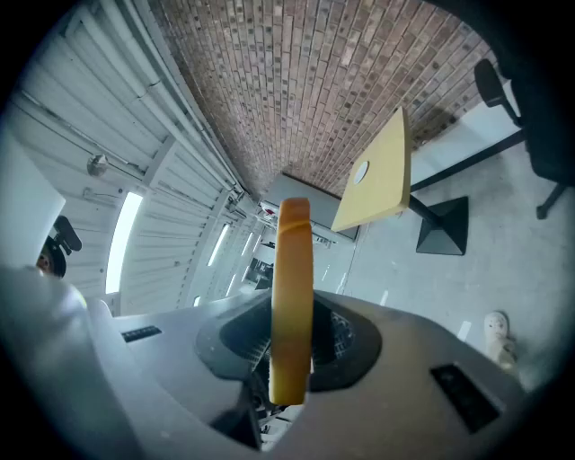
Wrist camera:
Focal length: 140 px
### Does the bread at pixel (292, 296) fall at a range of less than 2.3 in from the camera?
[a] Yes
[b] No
[b]

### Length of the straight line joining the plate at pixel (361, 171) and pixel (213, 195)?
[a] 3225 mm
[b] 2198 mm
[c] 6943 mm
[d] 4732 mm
[a]

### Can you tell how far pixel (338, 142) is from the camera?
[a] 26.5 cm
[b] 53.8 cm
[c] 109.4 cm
[c]

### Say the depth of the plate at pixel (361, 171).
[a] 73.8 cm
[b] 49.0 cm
[a]

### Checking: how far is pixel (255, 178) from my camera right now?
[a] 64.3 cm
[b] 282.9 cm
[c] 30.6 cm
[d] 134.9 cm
[b]

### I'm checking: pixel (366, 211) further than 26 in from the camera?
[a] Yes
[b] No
[b]

